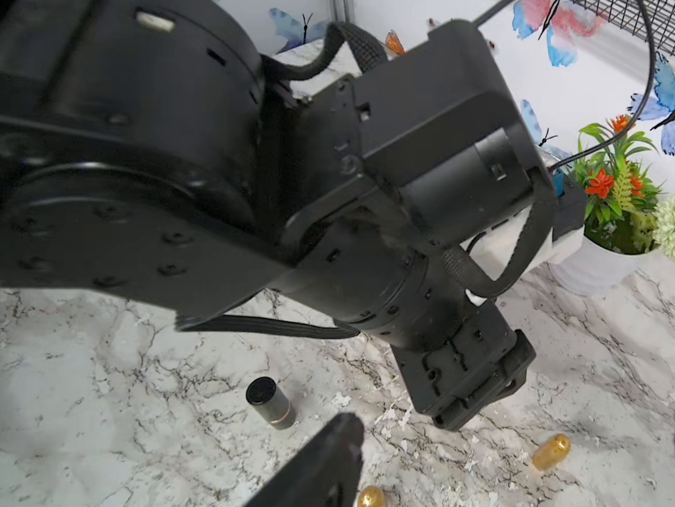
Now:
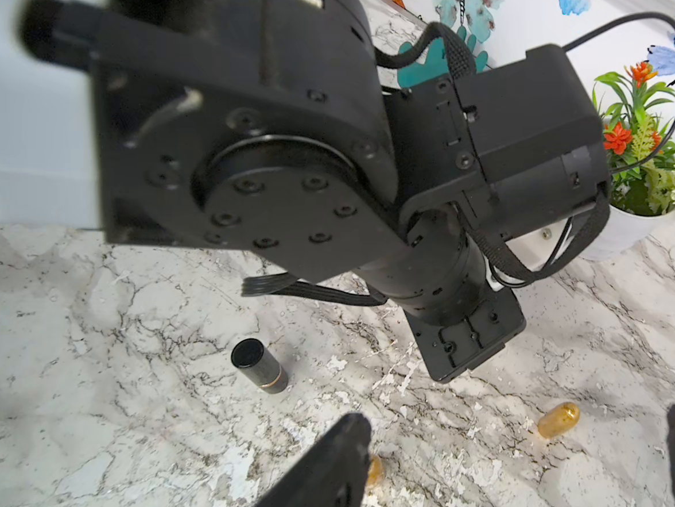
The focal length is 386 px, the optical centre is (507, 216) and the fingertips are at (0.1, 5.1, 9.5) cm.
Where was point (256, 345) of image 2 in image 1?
[269, 383]
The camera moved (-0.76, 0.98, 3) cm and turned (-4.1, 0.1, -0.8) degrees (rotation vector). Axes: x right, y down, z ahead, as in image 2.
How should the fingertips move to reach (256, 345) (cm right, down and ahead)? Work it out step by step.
Same point in image 1: (269, 383)
Lens distortion: small, but non-square pixels can throw off triangulation
Depth by eye ≈ 26.6 cm
Right of the camera ≈ -17.4 cm
Down from the camera ≈ 8.3 cm
From the fingertips = (right, down, depth) - fingertips = (-17.4, 8.3, 26.6) - (0.1, 5.1, 9.5) = (-17.5, 3.2, 17.1) cm
Between the fingers? no
